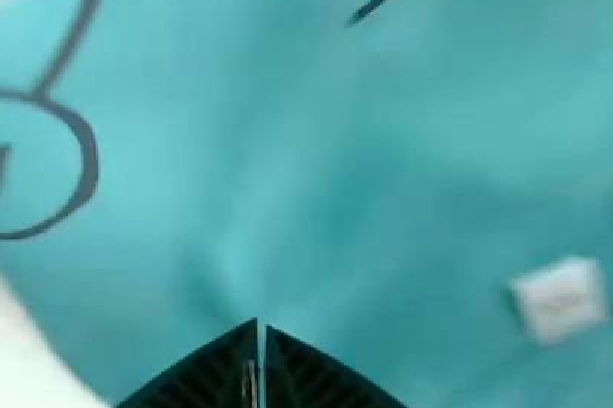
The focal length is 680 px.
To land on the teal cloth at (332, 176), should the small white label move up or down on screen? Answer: up
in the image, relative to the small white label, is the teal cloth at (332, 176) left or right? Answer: left
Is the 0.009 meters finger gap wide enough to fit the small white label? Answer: no
